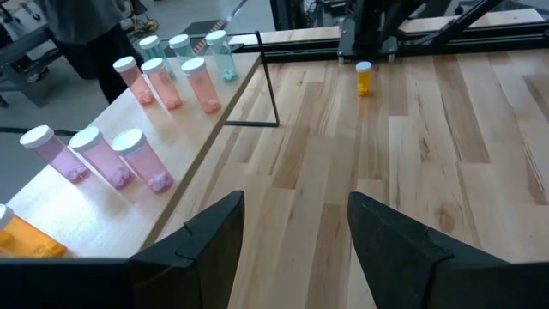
Q: Please say if the white cap @ (39, 136) is on the left or right of the tool.
A: Left
Q: Based on the hand-eye camera, up or down to aim at the orange bottle @ (26, 243)?
A: Down
Q: In the left-right direction, how far is the orange bottle @ (26, 243) from the fingers?
A: 199 millimetres left
Q: Advance the TCP 300 millimetres along its approach direction: would it remain short of the white cap @ (39, 136)?
A: Nope
